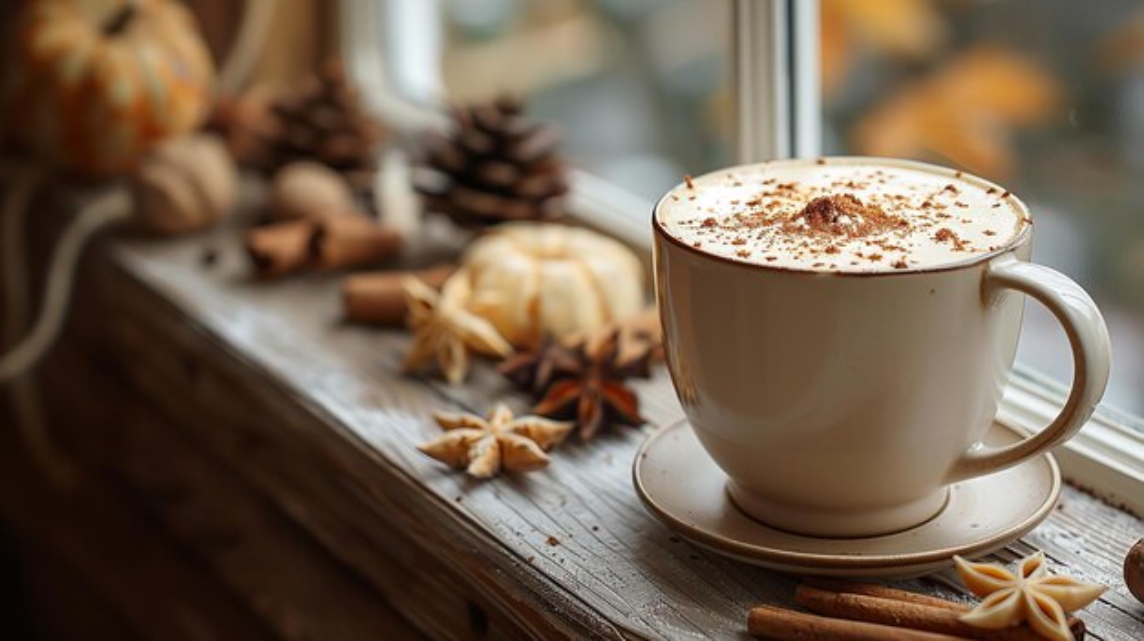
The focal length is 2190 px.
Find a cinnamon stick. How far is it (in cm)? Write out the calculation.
Position in the image: (885, 592)
Endpoints: (805, 579), (971, 607)
Size in pixels = sqrt((971 - 805)**2 + (607 - 579)**2) = 168 px
Actual size ~ 4.5 cm
Distance from the camera = focal length * actual size / size in pixels = 2190 * 4.5 / 168 = 58.7 cm
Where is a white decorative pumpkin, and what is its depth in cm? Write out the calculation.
Position in the image: (550, 280)
Endpoints: (470, 276), (642, 283)
Size in pixels = sqrt((642 - 470)**2 + (283 - 276)**2) = 172 px
Actual size ~ 5.9 cm
Distance from the camera = focal length * actual size / size in pixels = 2190 * 5.9 / 172 = 75.1 cm
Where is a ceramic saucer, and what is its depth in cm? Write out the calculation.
Position in the image: (881, 556)
Endpoints: (640, 497), (1038, 523)
Size in pixels = sqrt((1038 - 640)**2 + (523 - 497)**2) = 399 px
Actual size ~ 11.0 cm
Distance from the camera = focal length * actual size / size in pixels = 2190 * 11.0 / 399 = 60.4 cm
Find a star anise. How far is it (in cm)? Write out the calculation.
Position in the image: (494, 441)
Endpoints: (417, 448), (563, 439)
Size in pixels = sqrt((563 - 417)**2 + (448 - 439)**2) = 146 px
Actual size ~ 4.5 cm
Distance from the camera = focal length * actual size / size in pixels = 2190 * 4.5 / 146 = 67.5 cm
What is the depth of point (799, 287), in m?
0.55
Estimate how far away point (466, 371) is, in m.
0.74
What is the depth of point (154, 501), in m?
0.90
